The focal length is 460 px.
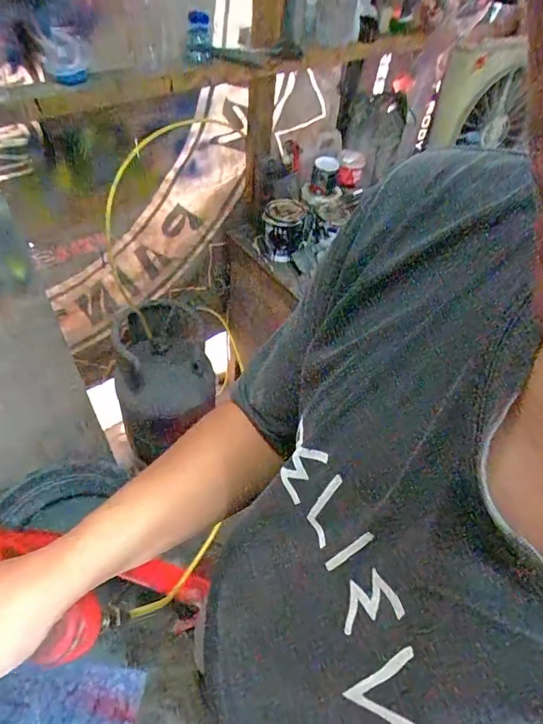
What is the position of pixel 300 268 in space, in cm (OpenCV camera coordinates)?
(7.9, -25.7, 127.1)

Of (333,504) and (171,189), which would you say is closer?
(333,504)

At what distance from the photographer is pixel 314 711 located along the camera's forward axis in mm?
270

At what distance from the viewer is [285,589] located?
12.42 inches

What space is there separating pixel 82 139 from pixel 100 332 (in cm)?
54.0

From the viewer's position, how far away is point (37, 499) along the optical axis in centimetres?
142.0

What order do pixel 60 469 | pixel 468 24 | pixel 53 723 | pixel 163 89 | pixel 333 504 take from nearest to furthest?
pixel 333 504
pixel 53 723
pixel 163 89
pixel 468 24
pixel 60 469

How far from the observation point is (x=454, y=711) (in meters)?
0.185

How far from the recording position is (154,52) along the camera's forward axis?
87.8 centimetres

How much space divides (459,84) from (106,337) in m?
1.241

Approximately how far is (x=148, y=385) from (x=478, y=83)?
51.37 inches

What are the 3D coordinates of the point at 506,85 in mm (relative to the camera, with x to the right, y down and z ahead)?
(692, -813, 1364)

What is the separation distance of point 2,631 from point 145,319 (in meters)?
1.177

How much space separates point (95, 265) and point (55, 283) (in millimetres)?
110

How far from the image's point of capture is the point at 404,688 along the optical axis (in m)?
0.206

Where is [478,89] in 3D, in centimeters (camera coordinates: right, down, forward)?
(58.7, -77.5, 131.6)

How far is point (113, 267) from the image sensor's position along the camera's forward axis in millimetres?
1271

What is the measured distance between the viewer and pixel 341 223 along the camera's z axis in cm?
129.1

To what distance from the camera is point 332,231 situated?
1.258m

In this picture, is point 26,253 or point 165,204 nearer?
point 26,253

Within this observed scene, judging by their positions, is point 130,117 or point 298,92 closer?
point 130,117

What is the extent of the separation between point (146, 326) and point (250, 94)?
709mm

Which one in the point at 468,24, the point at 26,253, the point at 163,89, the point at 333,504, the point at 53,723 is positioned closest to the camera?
the point at 333,504
